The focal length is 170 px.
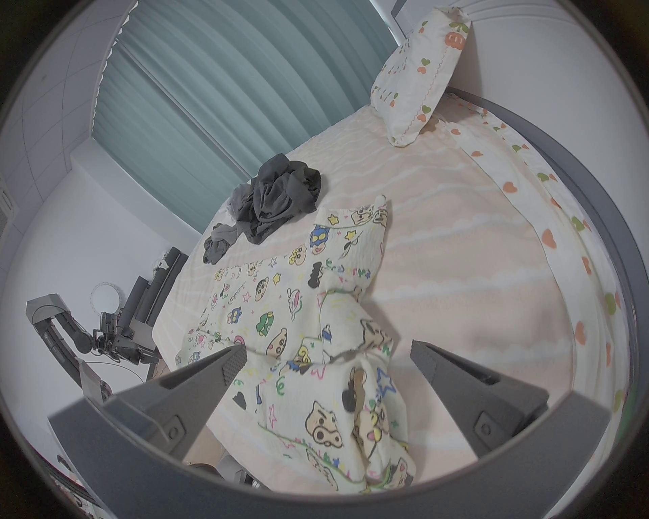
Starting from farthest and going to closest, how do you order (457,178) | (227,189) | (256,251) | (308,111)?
1. (227,189)
2. (308,111)
3. (256,251)
4. (457,178)

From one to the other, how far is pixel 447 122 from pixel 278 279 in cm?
56.0

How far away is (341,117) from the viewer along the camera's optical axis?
3.607ft

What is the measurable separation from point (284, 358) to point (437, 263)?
241mm

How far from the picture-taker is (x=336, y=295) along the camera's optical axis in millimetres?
195

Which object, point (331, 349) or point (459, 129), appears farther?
point (459, 129)

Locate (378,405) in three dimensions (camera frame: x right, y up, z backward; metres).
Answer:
(0.043, -0.115, -0.111)

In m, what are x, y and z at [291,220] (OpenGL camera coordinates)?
(-0.088, 0.107, -0.461)

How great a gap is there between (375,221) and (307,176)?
0.278 meters

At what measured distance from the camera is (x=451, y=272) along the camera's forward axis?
175mm

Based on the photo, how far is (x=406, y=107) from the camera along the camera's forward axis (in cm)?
33.2

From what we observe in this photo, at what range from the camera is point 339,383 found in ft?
0.425

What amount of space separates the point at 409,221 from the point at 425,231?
3.3 centimetres

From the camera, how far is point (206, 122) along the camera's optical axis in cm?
113.3

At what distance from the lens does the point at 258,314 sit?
1.058 feet

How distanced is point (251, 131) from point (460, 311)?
1759 millimetres

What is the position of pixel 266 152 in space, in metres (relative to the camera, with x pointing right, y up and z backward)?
(-0.526, 0.968, -1.391)

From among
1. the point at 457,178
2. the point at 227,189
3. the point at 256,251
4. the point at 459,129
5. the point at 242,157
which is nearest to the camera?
the point at 457,178

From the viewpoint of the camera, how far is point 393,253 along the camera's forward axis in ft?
0.768

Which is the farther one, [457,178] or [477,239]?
[457,178]

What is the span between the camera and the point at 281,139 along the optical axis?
1284 millimetres

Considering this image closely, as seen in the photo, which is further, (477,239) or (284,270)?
(284,270)

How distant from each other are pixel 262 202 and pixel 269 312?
10.59 inches
